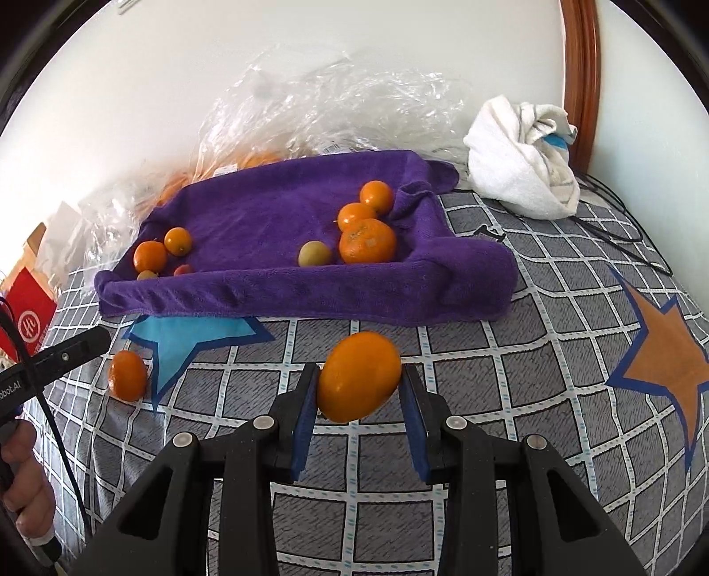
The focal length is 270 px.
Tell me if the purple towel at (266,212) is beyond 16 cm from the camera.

yes

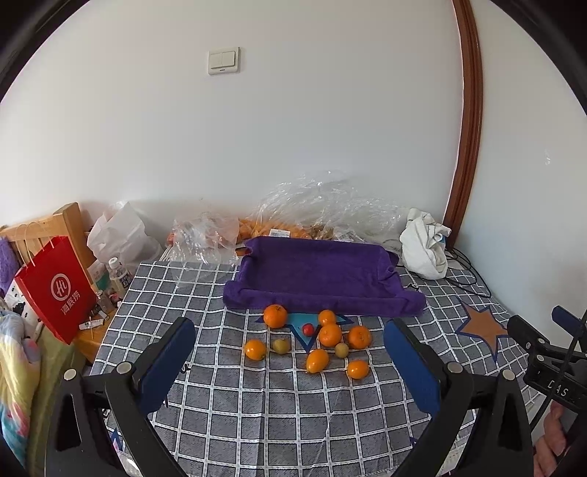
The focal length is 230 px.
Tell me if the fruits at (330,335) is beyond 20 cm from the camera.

yes

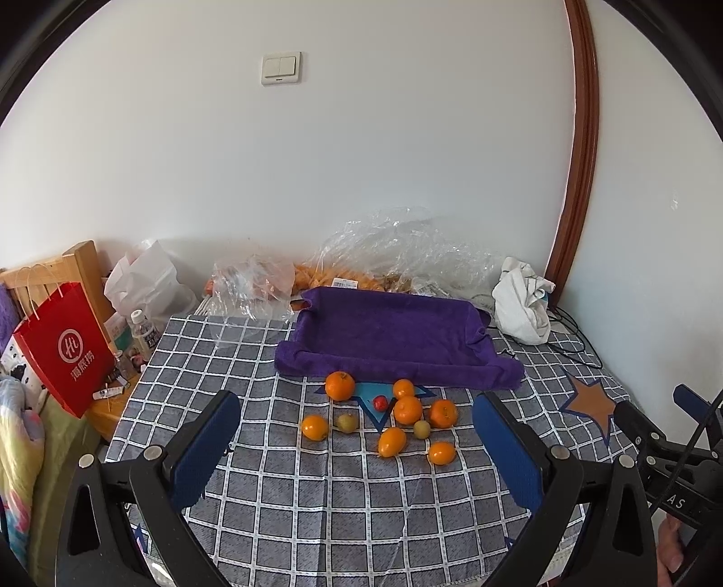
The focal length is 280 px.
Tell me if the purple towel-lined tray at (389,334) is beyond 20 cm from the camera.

yes

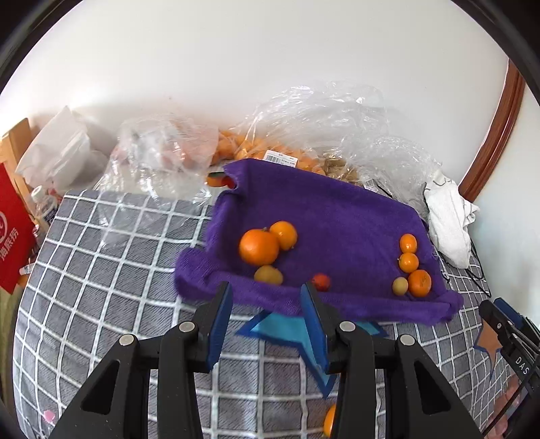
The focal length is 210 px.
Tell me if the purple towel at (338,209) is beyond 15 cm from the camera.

yes

